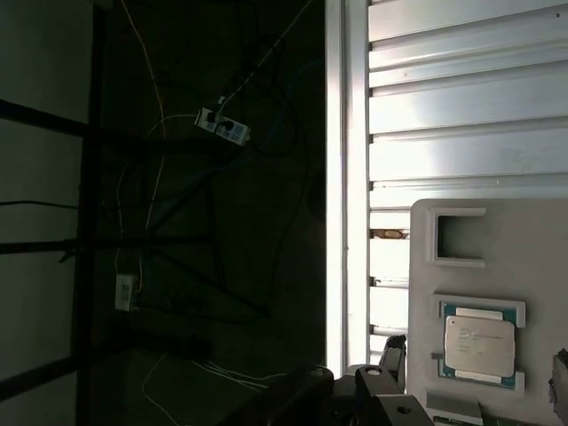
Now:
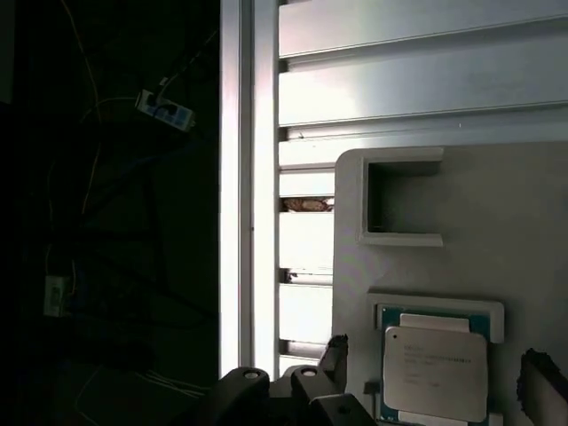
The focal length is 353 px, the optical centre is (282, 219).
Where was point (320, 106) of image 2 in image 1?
[398, 167]
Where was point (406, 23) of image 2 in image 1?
[459, 114]
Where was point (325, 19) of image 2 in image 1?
[401, 108]
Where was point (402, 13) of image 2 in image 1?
[456, 107]
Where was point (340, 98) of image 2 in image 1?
[412, 163]
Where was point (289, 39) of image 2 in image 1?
[376, 121]
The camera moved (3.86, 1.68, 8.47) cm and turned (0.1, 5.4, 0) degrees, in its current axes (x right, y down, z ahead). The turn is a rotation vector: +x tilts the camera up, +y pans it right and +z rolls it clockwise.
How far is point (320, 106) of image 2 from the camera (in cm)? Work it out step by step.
In image 1: (398, 167)
Lens distortion: small
Without the rotation = (398, 167) rotated by (-0.1, -5.4, 0) degrees = (362, 169)
Shift in y = 169 - 106 = 63 px
Pixels from centre = 169 - 219 = -50 px
Depth = (focal length × move down - pixels from centre × move ahead) / shift = (353 × 1.68 - (-50) × 8.47) / 63 = (593.04 - (-423.5)) / 63 = 1016.54 / 63 = 16.1 cm
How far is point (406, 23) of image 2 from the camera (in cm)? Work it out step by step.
In image 1: (459, 114)
Lens distortion: small
Without the rotation = (459, 114) rotated by (-0.1, -5.4, 0) degrees = (419, 119)
Shift in y = 119 - 23 = 96 px
Pixels from centre = 119 - 219 = -100 px
Depth = (focal length × move down - pixels from centre × move ahead) / shift = (353 × 1.68 - (-100) × 8.47) / 96 = (593.04 - (-847)) / 96 = 1440.04 / 96 = 15.0 cm
